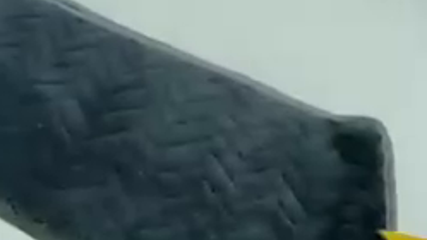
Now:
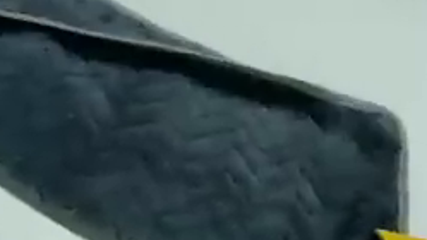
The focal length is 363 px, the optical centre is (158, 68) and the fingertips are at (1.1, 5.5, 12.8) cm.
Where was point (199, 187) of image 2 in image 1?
[176, 197]
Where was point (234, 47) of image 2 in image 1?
[208, 49]
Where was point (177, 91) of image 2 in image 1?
[152, 97]
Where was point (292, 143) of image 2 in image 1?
[273, 144]
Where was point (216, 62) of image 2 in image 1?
[191, 66]
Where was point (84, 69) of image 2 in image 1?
[56, 76]
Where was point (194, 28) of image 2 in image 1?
[168, 31]
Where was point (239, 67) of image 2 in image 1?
[215, 70]
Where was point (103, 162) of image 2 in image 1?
[76, 174]
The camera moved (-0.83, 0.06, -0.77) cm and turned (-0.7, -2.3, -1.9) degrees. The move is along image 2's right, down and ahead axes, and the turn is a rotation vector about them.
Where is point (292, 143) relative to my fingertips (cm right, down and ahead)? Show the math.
Same point in image 1: (273, 144)
Lens distortion: too large to triangulate
Depth ≈ 24.0 cm
Right of the camera ≈ 9.4 cm
Down from the camera ≈ 5.3 cm
From the fingertips = (right, down, depth) - fingertips = (9.4, 5.3, 24.0) - (1.1, 5.5, 12.8) = (8.3, -0.2, 11.2) cm
Between the fingers? no
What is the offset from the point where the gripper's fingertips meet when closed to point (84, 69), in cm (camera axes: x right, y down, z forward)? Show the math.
Same point in image 1: (56, 76)
Lens distortion: too large to triangulate
Depth ≈ 25.3 cm
Right of the camera = (x - centre x) × depth / focal length = (84 - 158) × 25.3 / 363 = -5.2 cm
Down from the camera = (y - centre y) × depth / focal length = (69 - 68) × 25.3 / 363 = 0.1 cm
From the fingertips = (right, down, depth) - fingertips = (-5.2, 0.1, 25.3) - (1.1, 5.5, 12.8) = (-6.3, -5.4, 12.5) cm
Between the fingers? no
